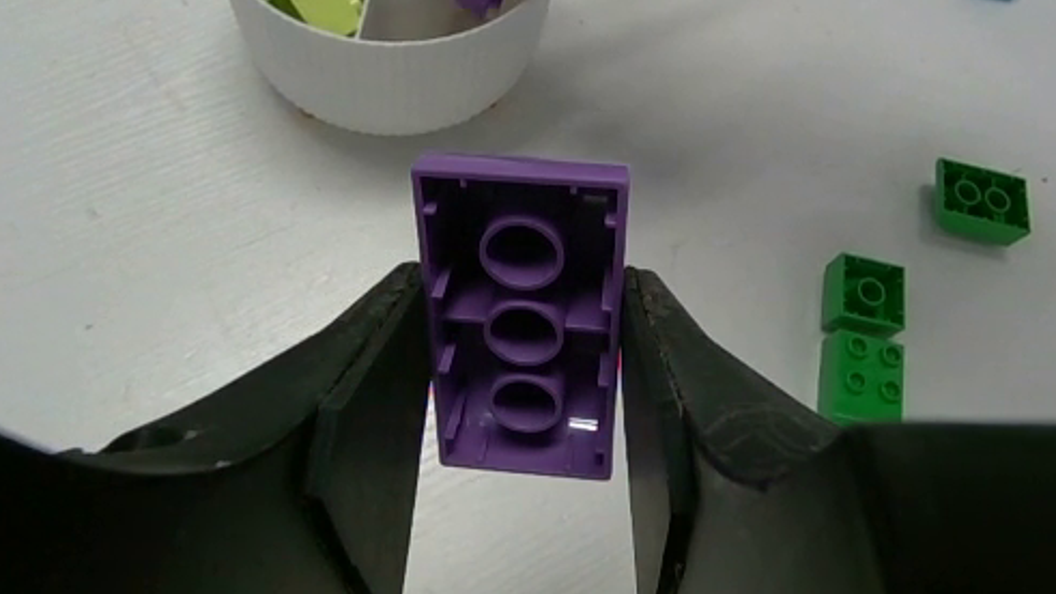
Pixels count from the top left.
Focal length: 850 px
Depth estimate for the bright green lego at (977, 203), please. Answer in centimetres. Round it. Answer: 42 cm.
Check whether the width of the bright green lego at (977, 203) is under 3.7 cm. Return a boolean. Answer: False
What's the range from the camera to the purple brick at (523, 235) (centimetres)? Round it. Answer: 14 cm.
